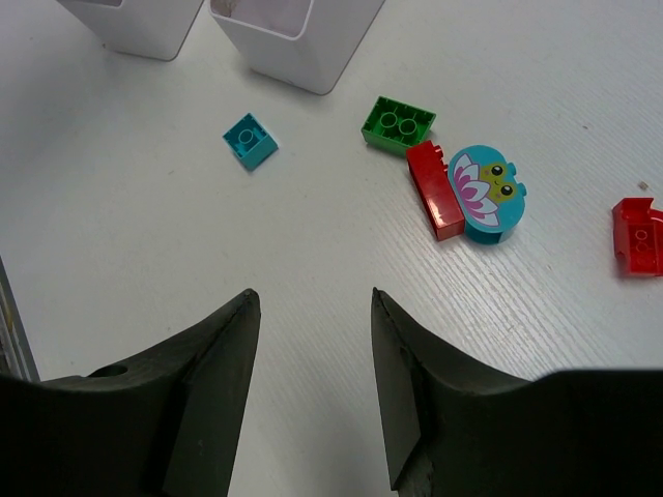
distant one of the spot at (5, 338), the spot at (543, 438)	the spot at (5, 338)
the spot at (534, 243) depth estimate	27.8 cm
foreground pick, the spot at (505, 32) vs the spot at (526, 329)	the spot at (526, 329)
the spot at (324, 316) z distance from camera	30.6 cm
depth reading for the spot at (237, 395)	11.8 cm
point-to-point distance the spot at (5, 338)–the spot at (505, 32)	52.5 cm
